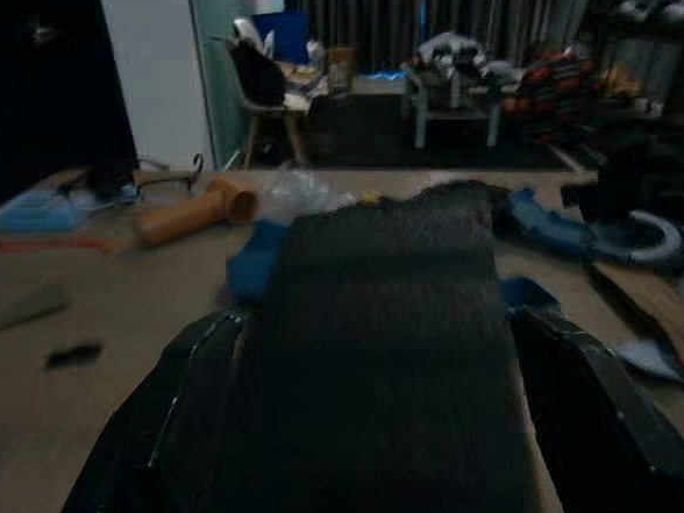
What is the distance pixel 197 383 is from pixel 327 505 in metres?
0.126

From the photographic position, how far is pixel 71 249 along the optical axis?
0.439m

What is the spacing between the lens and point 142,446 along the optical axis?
2.47 inches

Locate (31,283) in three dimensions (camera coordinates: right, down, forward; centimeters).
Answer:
(-26.2, 2.3, 38.7)

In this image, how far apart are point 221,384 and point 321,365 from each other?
0.461 feet

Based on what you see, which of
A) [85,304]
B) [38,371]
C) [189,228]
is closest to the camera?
[38,371]

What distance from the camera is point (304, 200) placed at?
1.503ft

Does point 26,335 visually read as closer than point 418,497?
No

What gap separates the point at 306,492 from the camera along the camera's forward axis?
182 mm

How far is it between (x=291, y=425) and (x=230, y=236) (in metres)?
0.283

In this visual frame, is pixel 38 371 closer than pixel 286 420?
No

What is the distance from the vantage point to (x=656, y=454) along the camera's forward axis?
0.061 metres

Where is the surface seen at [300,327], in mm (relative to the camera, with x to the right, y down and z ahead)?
(-23, 39, 254)

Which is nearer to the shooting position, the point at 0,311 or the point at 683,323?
the point at 683,323

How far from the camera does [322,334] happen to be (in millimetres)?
247

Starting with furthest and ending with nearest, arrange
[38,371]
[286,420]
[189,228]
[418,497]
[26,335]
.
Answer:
[189,228] → [26,335] → [38,371] → [286,420] → [418,497]

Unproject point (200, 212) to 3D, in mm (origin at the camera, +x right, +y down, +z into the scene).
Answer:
(-140, -42, 457)

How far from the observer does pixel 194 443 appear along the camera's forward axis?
0.074 meters

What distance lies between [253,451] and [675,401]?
24.4cm

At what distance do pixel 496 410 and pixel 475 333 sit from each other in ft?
0.138

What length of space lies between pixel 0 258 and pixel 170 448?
0.463 m

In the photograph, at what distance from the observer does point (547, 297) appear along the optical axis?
308 millimetres

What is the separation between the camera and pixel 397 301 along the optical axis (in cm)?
25.6
